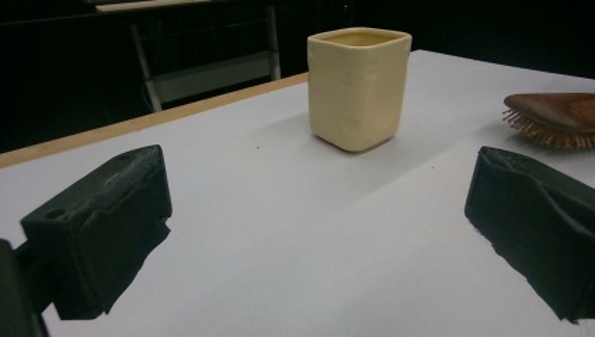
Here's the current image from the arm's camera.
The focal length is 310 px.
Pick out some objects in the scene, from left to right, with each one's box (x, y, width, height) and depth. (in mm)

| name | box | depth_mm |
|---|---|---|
| cream ceramic cup | [307, 28, 106, 124] | 274 |
| brown wooden hairbrush | [504, 93, 91, 56] | 307 |

